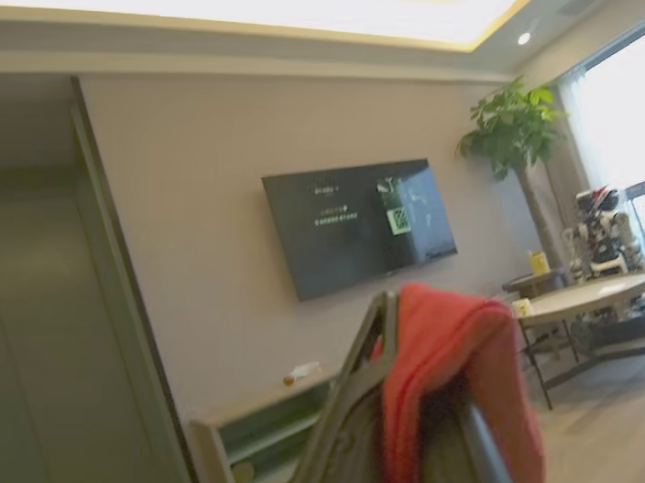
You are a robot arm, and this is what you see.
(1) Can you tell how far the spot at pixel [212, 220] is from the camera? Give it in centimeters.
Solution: 254.8 cm
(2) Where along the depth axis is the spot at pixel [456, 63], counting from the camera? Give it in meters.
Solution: 3.596 m
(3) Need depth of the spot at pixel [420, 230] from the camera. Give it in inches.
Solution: 119.1 in
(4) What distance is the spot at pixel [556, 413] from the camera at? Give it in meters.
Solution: 1.887 m
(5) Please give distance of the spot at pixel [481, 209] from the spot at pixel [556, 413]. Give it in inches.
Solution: 72.6 in
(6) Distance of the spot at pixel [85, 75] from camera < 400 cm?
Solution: yes
